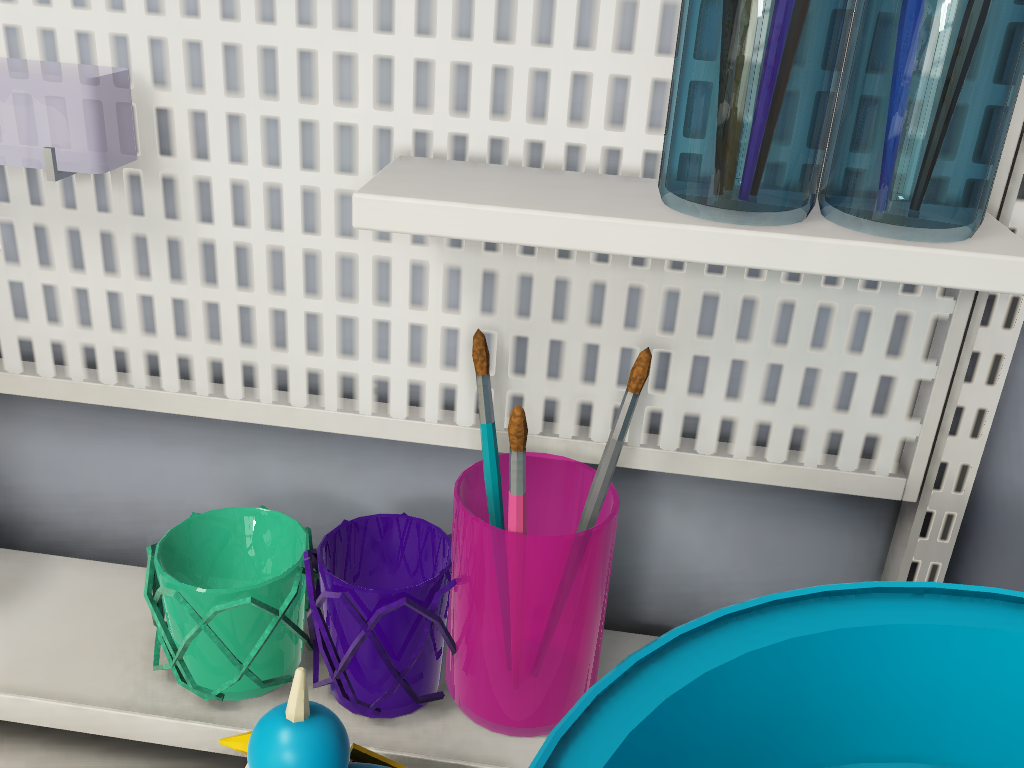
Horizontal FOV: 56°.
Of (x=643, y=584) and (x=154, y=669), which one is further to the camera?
(x=643, y=584)

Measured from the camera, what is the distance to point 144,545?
2.101 ft

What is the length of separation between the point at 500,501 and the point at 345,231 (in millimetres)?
171

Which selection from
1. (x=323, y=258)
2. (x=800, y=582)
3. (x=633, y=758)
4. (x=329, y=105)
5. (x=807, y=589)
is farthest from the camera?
(x=800, y=582)

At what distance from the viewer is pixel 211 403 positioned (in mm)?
552

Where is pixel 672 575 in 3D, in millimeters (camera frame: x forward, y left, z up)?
(597, -100, -119)

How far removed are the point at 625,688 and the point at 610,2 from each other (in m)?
0.311

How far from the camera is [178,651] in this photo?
494mm

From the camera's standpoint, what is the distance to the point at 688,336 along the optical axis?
50.0cm

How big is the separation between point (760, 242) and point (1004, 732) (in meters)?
0.196

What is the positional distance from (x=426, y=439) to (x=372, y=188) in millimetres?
175

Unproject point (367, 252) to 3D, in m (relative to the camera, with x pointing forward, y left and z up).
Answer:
(0.503, 0.076, 0.069)

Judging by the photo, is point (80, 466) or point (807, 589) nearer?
point (807, 589)

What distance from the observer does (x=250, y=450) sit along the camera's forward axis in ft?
1.965

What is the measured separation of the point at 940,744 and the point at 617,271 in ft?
0.859

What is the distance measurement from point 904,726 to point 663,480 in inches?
10.37

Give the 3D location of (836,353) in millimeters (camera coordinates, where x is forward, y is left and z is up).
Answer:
(493, -166, 16)

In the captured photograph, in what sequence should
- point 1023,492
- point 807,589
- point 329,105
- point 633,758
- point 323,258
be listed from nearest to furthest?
point 633,758 → point 807,589 → point 329,105 → point 323,258 → point 1023,492

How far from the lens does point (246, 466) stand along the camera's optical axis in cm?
60.4

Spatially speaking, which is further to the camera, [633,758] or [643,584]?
[643,584]

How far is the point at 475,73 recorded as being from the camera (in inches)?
18.08

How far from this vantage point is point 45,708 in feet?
1.634

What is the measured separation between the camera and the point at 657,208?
1.352 ft
